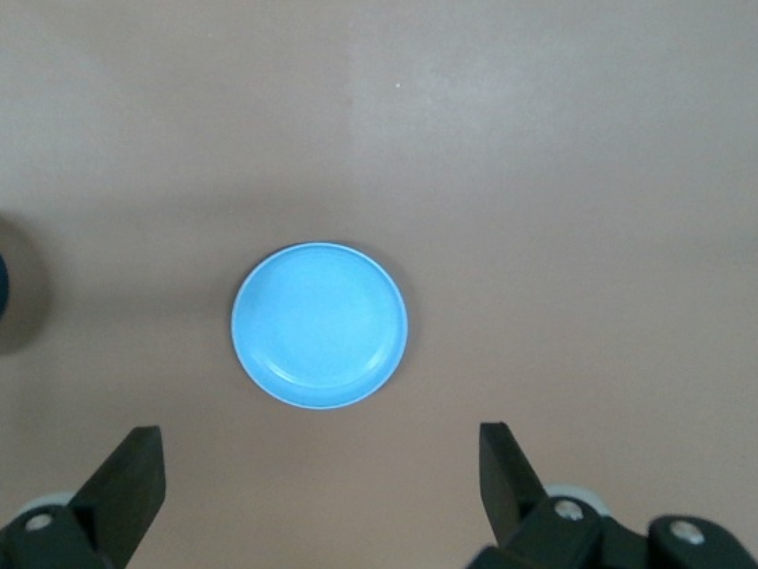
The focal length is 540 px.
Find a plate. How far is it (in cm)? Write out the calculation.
Pixel: (318, 318)
Edges: (232, 326), (407, 326)
Size in the image = 407 - 232 = 175 px
Real size ~ 20.2 cm
Distance from the camera = focal length * real size / size in the image = 540 * 20.2 / 175 = 62.3 cm
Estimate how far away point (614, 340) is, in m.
0.649
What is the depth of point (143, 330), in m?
0.643
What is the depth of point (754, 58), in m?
0.590
